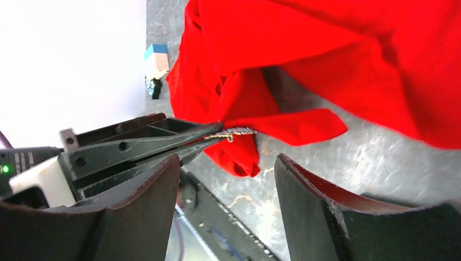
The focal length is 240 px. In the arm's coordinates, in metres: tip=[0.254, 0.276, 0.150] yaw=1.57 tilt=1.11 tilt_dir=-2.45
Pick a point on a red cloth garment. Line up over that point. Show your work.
Red cloth garment: at (370, 53)
Going straight down, the gripper lands at: (305, 143)
Gap right in the picture: about 0.031 m
Gap up in the picture: about 0.076 m
Picture right, in the arm's axes = (cos(yaw), sin(yaw)) = (cos(1.57), sin(1.57)) = (0.001, 1.000)
Picture up, in the arm's axes = (-sin(yaw), cos(yaw)) = (-1.000, 0.001)
Move = gap right * picture right + gap up * picture up = 0.031 * (0.001, 1.000) + 0.076 * (-1.000, 0.001) = (-0.076, 0.031) m
Target = tip + move = (0.254, 0.276) + (-0.076, 0.031) = (0.178, 0.307) m
Length of the move = sqrt((-0.076)^2 + 0.031^2) = 0.082 m
Already lined up (within 0.02 m)? 0.082 >= 0.02, so no
